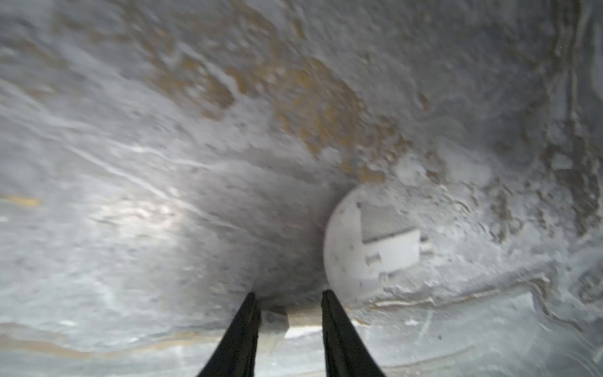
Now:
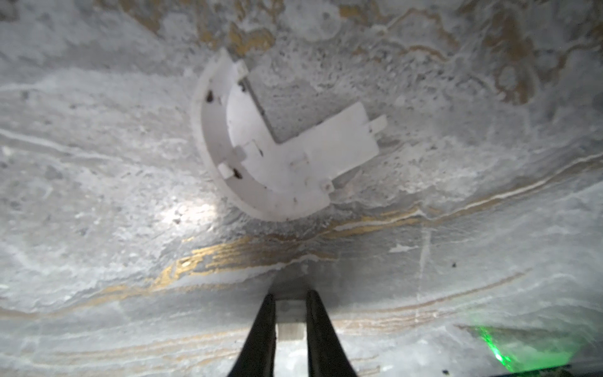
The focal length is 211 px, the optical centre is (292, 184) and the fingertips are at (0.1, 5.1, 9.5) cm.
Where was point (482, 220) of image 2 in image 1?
[462, 309]
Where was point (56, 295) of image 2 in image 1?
[123, 337]
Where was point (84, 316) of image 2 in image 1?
[140, 358]
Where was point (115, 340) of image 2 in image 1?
out of view
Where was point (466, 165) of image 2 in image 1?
[463, 273]
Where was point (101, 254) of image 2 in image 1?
[189, 303]
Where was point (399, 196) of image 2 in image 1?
[422, 287]
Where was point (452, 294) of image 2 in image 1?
[432, 358]
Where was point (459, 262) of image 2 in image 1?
[443, 335]
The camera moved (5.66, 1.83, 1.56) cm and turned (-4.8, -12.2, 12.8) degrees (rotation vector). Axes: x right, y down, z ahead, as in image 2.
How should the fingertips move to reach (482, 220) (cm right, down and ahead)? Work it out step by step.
In image 1: (462, 309)
Lens distortion: small
Corrected for the turn = (462, 309) rotated by (4.8, 12.2, -12.8) degrees = (571, 260)
Parallax in x = 571 - 482 = 89 px
Pixels from centre = 571 - 292 = 279 px
Depth = (focal length * move right - pixels from centre * move ahead) / parallax = (211 * 5.66 - 279 * 1.56) / 89 = (1194.26 - 435.24) / 89 = 759.02 / 89 = 8.5 cm
Right of the camera ~ 7.7 cm
Down from the camera ~ 1.3 cm
From the fingertips = (right, down, depth) - fingertips = (7.7, 1.3, 8.5) - (0.1, 5.1, 9.5) = (7.6, -3.8, -1.0) cm
Between the fingers? no
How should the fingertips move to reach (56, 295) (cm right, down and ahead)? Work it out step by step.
In image 1: (123, 337)
Lens distortion: small
Corrected for the turn = (123, 337) rotated by (4.8, 12.2, -12.8) degrees = (222, 320)
Parallax in x = 222 - 56 = 166 px
Pixels from centre = 222 - 292 = -70 px
Depth = (focal length * move right - pixels from centre * move ahead) / parallax = (211 * 5.66 - (-70) * 1.56) / 166 = (1194.26 - (-109.2)) / 166 = 1303.46 / 166 = 7.9 cm
Right of the camera ~ -8.9 cm
Down from the camera ~ 3.9 cm
From the fingertips = (right, down, depth) - fingertips = (-8.9, 3.9, 7.9) - (0.1, 5.1, 9.5) = (-9.0, -1.2, -1.6) cm
Between the fingers? no
